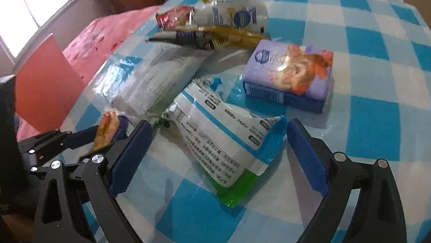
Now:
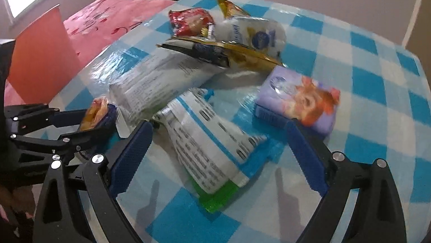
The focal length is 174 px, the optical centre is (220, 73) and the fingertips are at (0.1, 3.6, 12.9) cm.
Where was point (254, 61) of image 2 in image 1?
[238, 39]
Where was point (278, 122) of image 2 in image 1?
[271, 96]
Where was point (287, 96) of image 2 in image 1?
[273, 67]
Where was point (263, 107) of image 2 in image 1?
[251, 83]
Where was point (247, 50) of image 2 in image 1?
[229, 29]
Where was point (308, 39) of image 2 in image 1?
[295, 9]
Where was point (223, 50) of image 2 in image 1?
[206, 34]
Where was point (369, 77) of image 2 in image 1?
[365, 34]
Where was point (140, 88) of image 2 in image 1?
[140, 91]
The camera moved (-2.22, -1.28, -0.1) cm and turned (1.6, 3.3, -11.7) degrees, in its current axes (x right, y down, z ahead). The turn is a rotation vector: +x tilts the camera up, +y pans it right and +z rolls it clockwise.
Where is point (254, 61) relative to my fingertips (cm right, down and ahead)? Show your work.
Same point in image 1: (238, 39)
Lens distortion: small
Corrected for the turn = (238, 39) rotated by (-1.6, -3.3, 11.7) degrees = (234, 47)
Parallax in x = 234 − 254 = -20 px
Pixels from centre = 234 − 220 = 14 px
Depth = (focal length × move right − pixels from centre × move ahead) / parallax = (174 × (-2.22) − 14 × (-0.1)) / (-20) = (-386.28 − (-1.4)) / (-20) = -384.88 / (-20) = 19.2 cm
Right of the camera = (x − centre x) × depth / focal length = (254 − 220) × 19.2 / 174 = 3.8 cm
Down from the camera = (y − centre y) × depth / focal length = (61 − 73) × 19.2 / 174 = -1.3 cm
Offset = (right, down, depth) − fingertips = (3.8, -1.3, 19.2) − (0.1, 3.6, 12.9) = (3.7, -4.9, 6.3) cm
Would the fingertips close on that exact spot? no
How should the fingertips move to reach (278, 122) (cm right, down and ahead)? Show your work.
Same point in image 1: (271, 96)
Lens distortion: too large to triangulate
Estimated depth ≈ 14.4 cm
Right of the camera ≈ 5.1 cm
Down from the camera ≈ 4.3 cm
Offset = (right, down, depth) − fingertips = (5.1, 4.3, 14.4) − (0.1, 3.6, 12.9) = (5.0, 0.7, 1.5) cm
Would the fingertips close on that exact spot? no
